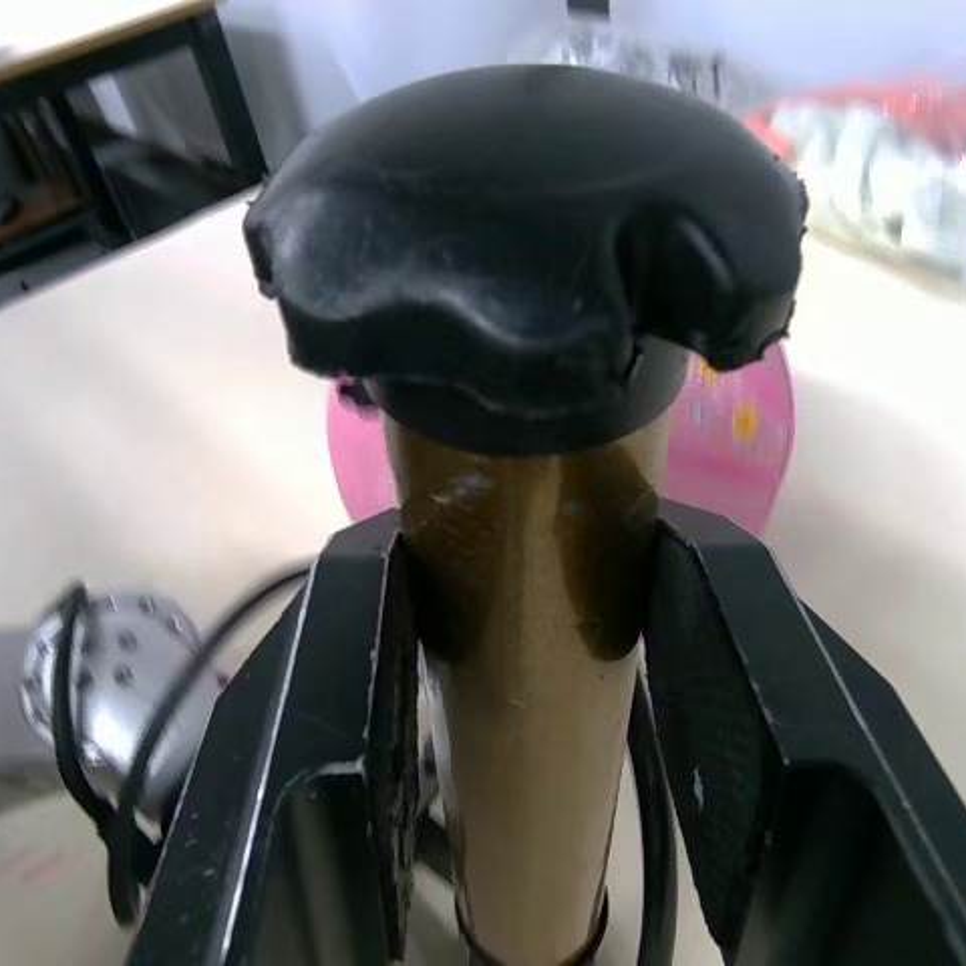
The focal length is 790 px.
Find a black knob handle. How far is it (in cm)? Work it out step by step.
Position in the image: (498, 242)
Edge pixels: (252, 258), (799, 258)
Size in the image = 799 − 252 = 547 px
True size ≈ 4.4 cm
Distance from the camera = focal length × true size / size in the image = 790 × 4.4 / 547 = 6.4 cm
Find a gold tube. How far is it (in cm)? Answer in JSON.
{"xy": [530, 544], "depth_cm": 7.5}
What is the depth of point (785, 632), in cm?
6.5
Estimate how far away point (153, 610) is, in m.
0.274
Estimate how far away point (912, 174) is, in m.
0.465
